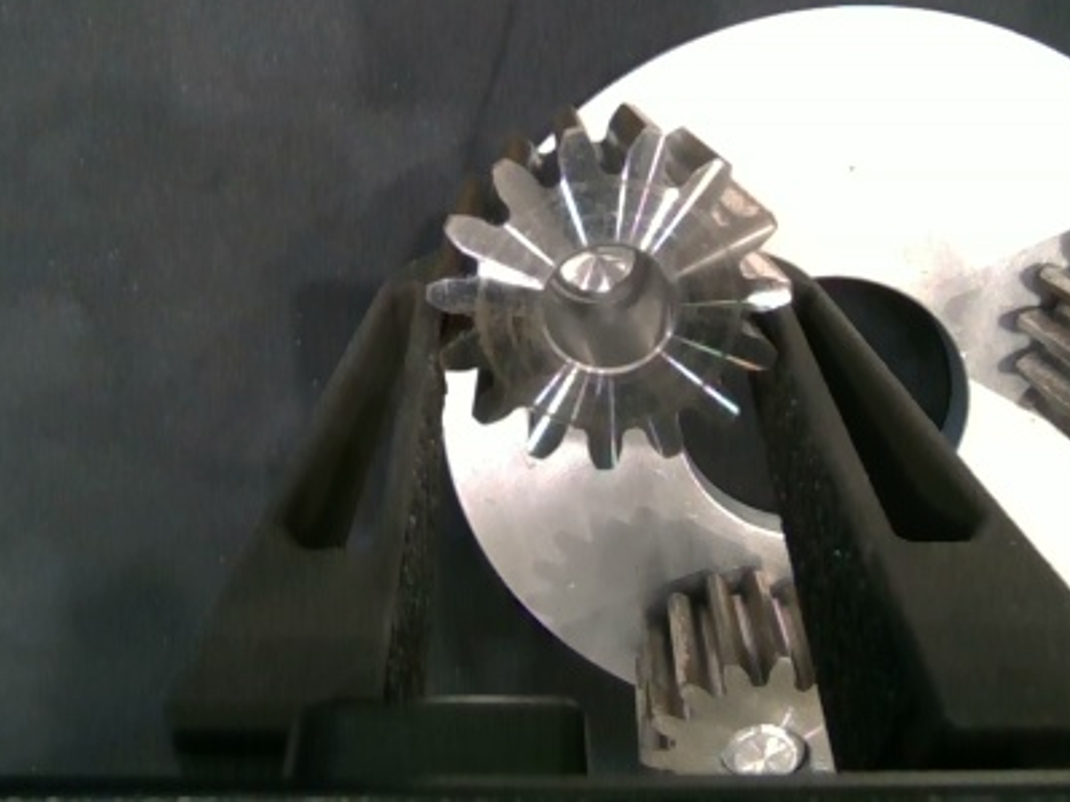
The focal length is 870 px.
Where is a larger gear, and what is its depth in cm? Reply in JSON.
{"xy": [620, 280], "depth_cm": 10.3}
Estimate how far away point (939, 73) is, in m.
0.134
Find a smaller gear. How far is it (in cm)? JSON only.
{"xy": [728, 698], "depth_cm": 14.3}
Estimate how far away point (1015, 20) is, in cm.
13.8
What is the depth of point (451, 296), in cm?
10.5
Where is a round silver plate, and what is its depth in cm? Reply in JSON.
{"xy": [931, 143], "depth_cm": 13.9}
